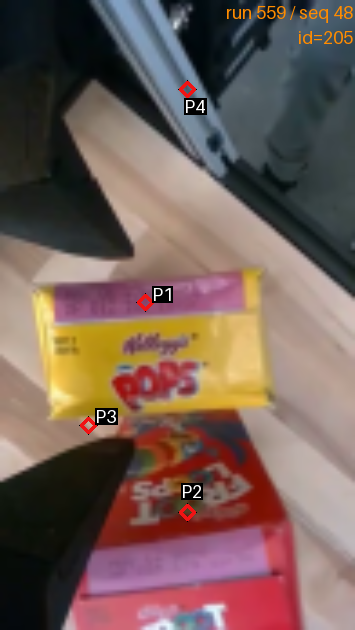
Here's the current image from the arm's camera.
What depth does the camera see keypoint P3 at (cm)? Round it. 22
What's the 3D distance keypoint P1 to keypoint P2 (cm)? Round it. 7
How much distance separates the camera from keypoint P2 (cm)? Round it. 11
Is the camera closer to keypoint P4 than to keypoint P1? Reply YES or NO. NO
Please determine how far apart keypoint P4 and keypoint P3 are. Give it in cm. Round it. 22
